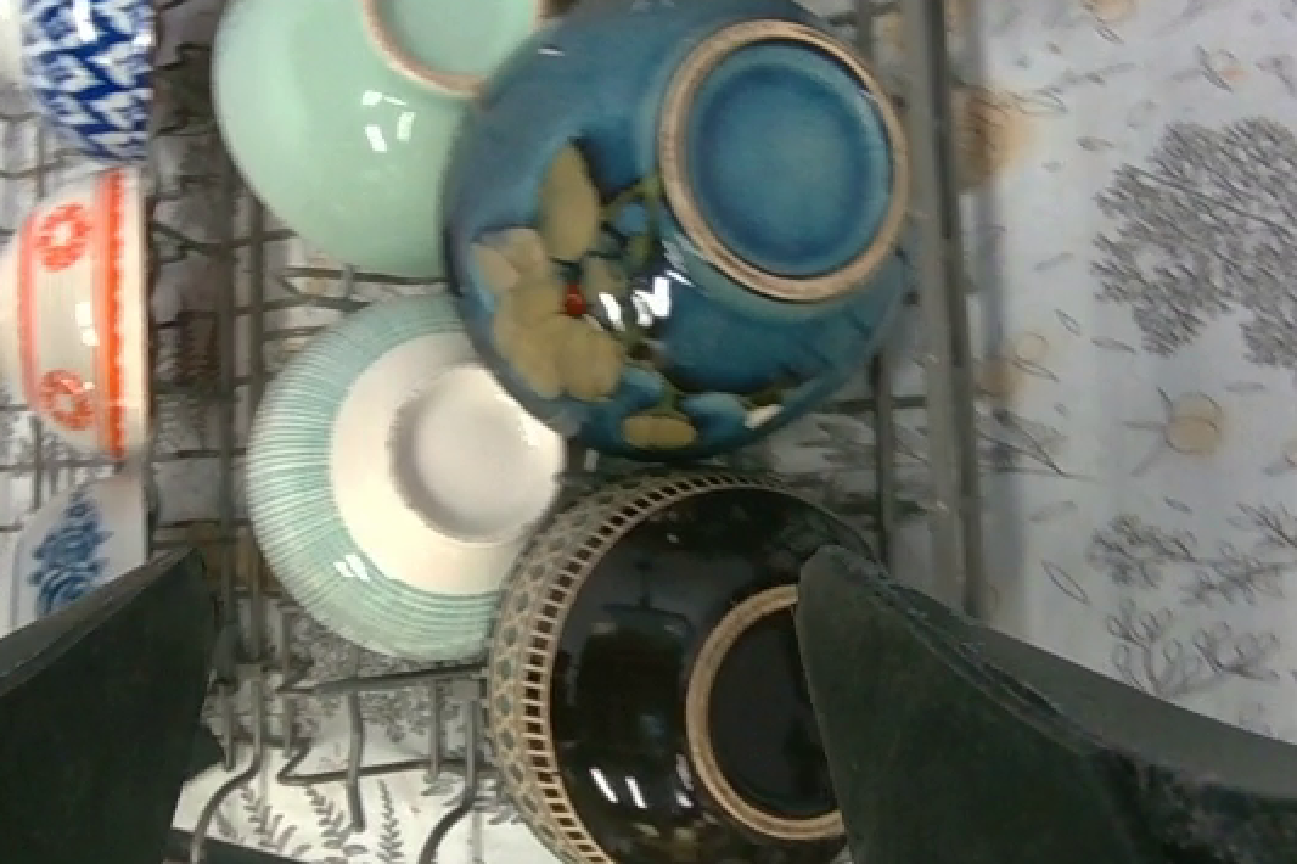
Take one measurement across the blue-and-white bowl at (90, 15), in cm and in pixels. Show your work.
True span ≈ 4.8 cm
Opposite edges: (20, 15), (154, 15)
Span in the image = 154 - 20 = 134 px
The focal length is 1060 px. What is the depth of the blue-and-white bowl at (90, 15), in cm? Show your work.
Depth = focal length × true span / span in the image = 1060 × 4.8 / 134 = 38.0 cm
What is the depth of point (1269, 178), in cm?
25.5
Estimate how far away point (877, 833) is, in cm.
11.7
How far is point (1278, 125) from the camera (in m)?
0.25
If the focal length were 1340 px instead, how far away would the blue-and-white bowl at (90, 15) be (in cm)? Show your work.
Depth = focal length × true span / span in the image = 1340 × 4.8 / 134 = 48.0 cm
